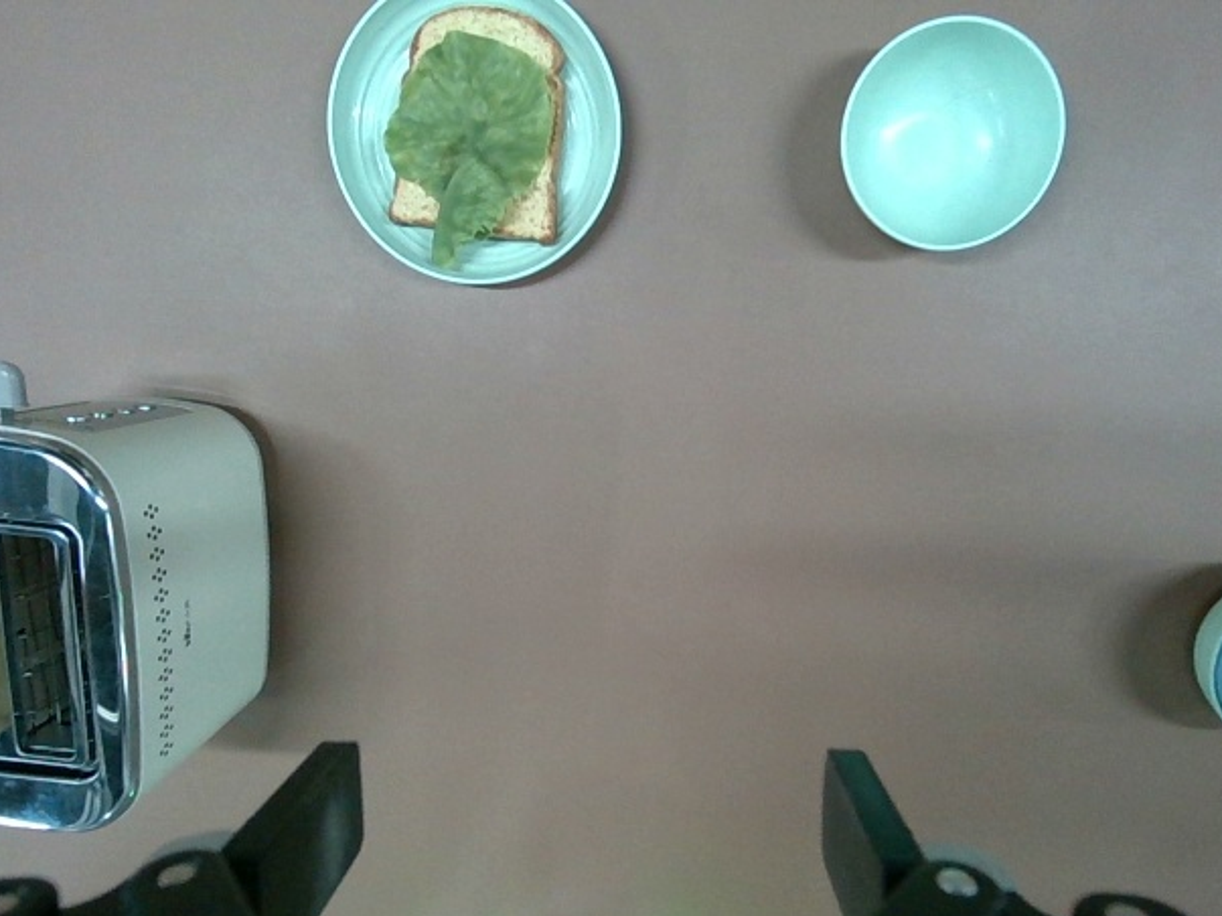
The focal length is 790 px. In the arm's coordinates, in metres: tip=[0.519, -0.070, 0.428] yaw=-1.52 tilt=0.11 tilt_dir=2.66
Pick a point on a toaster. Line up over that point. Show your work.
Toaster: at (130, 578)
Spot straight below the gripper: (661, 472)
Offset right in the image ~ -0.302 m
Offset up in the image ~ -0.033 m
Image right, in the arm's axes = (cos(yaw), sin(yaw)) = (cos(-1.52), sin(-1.52)) = (0.051, -0.999)
Image up, in the arm's axes = (-sin(yaw), cos(yaw)) = (0.999, 0.051)
Move = offset right * image right + offset up * image up = -0.302 * (0.051, -0.999) + (-0.033) * (0.999, 0.051) = (-0.048, 0.300) m
Goal = tip + move = (0.519, -0.070) + (-0.048, 0.300) = (0.471, 0.230) m
Distance to move = sqrt((-0.048)**2 + 0.300**2) = 0.304 m
Lined up already (within 0.02 m)? 0.304 >= 0.02, so no
